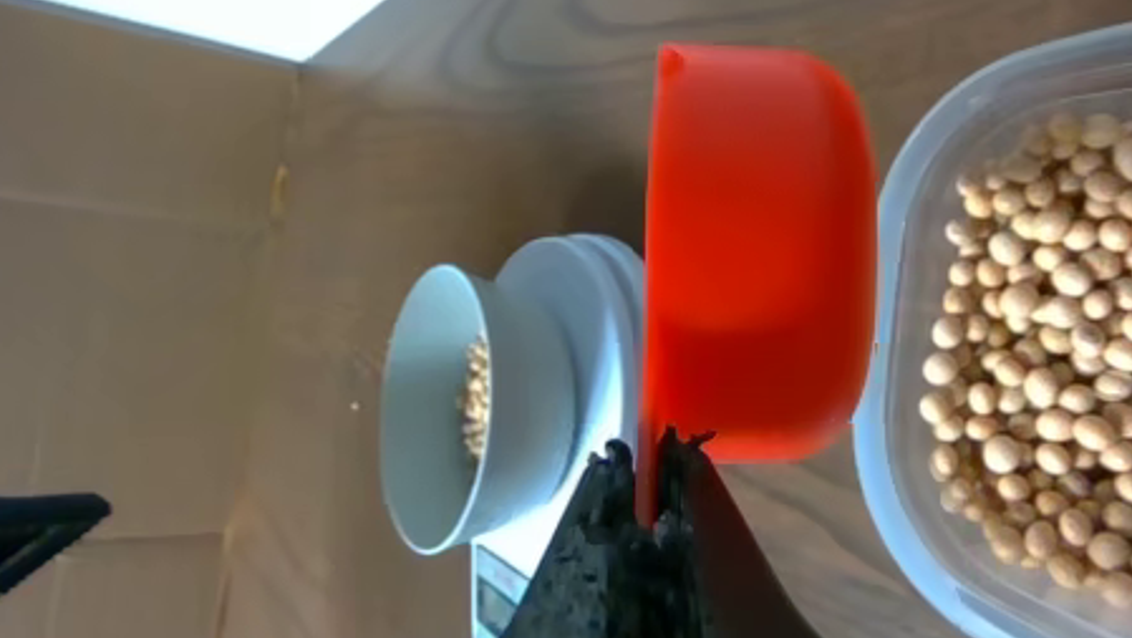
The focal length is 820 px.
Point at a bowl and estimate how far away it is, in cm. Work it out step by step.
Pixel: (528, 422)
Edges: (479, 278), (479, 533)
Span in pixels = 533 - 278 = 255 px
Real span ≈ 9.7 cm
Depth = focal length · real span / span in pixels = 820 · 9.7 / 255 = 31.2 cm
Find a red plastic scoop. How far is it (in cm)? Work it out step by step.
Pixel: (760, 230)
Edges: (753, 458), (767, 50)
Span in pixels = √((767 - 753)² + (458 - 50)²) = 408 px
Real span ≈ 6.1 cm
Depth = focal length · real span / span in pixels = 820 · 6.1 / 408 = 12.3 cm
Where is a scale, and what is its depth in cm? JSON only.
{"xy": [573, 273], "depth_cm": 35.3}
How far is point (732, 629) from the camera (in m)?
0.06
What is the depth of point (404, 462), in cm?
38.5
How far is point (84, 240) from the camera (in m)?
0.93
